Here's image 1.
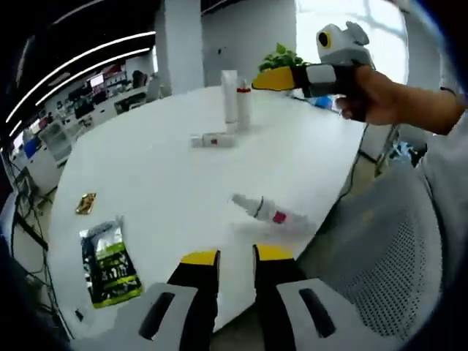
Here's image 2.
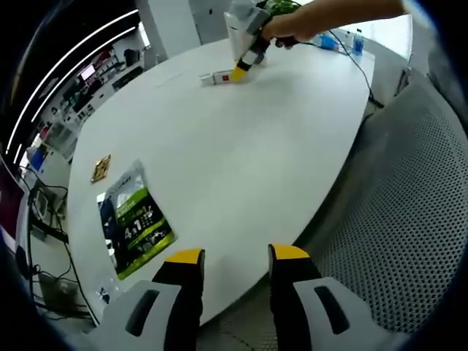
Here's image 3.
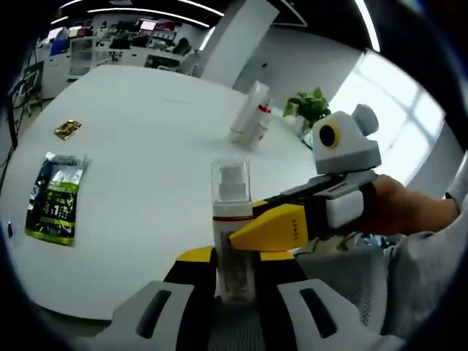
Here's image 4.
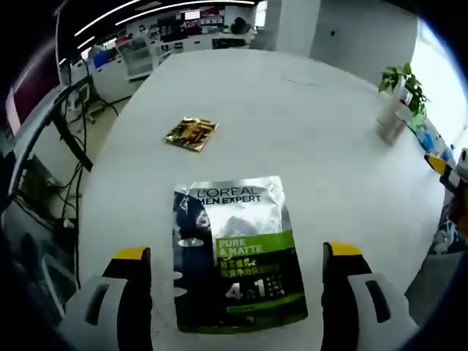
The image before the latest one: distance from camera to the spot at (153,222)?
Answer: Somewhere near 18.0 centimetres.
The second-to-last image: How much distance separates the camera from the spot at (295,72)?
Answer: 226.9 centimetres, roughly.
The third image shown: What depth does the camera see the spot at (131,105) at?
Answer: 33.8 centimetres or so.
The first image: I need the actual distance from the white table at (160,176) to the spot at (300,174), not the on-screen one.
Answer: roughly 29.4 centimetres
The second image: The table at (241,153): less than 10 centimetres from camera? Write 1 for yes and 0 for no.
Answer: 0
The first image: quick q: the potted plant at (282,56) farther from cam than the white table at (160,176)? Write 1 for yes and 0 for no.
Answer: 1
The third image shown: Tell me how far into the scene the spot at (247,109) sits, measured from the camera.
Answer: About 37.3 centimetres from the camera.
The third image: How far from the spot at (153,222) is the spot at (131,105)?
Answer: About 36.4 centimetres.
